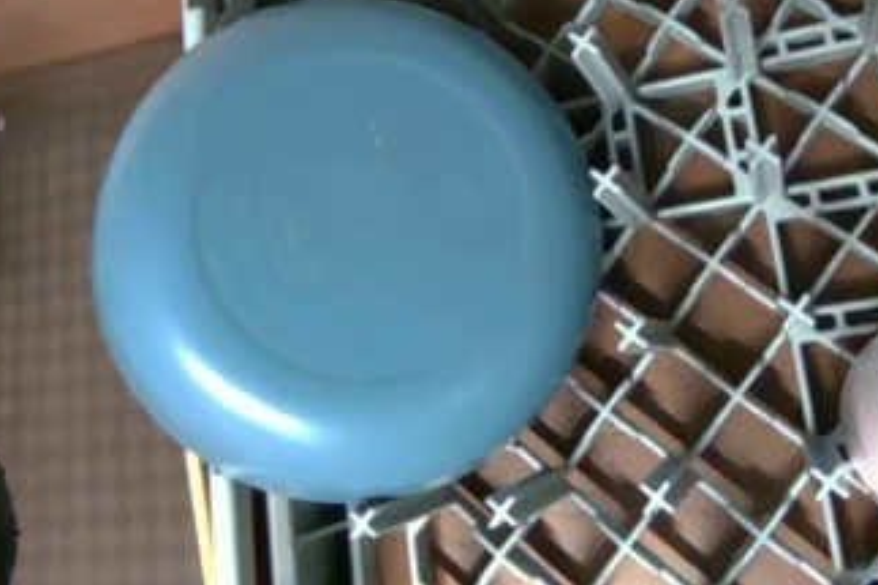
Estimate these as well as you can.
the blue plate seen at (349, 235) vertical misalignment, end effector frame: down by 7 cm
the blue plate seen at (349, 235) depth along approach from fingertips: 20 cm
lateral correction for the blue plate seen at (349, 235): left
